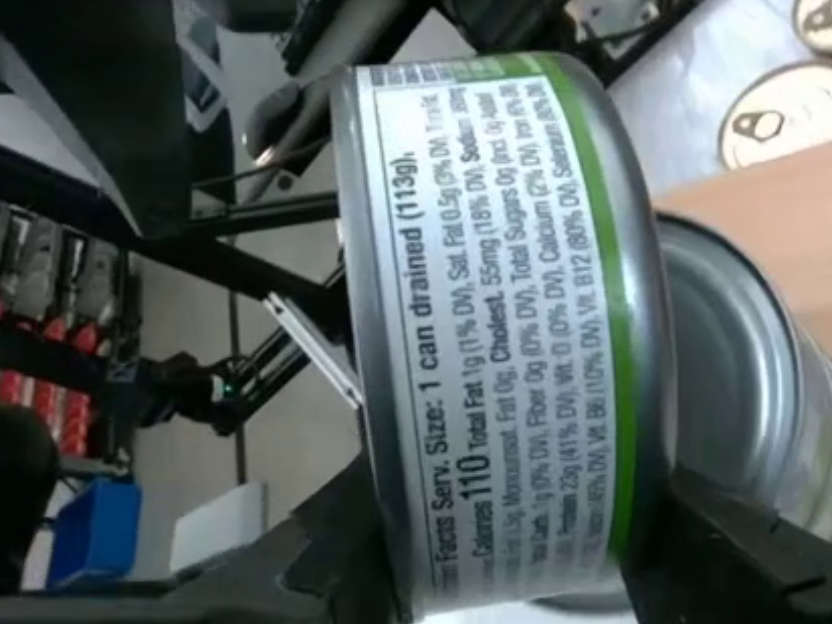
### In the wrist camera image, what side-to-side and up-down translation aligns the tool tip with the green-labelled tin at (505,326), in millimetres? Count right and up as positive.
(-4, 32)

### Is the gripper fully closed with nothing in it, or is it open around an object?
Open around an object.

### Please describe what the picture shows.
The picture shows a metal can with a white and green nutrition label held sideways between dark gripper fingers, with other cans and black equipment around it.

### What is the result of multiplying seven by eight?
Seven multiplied by eight is fifty-six.

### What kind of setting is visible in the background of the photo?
The background shows an indoor workspace with a tiled floor and black mechanical equipment.

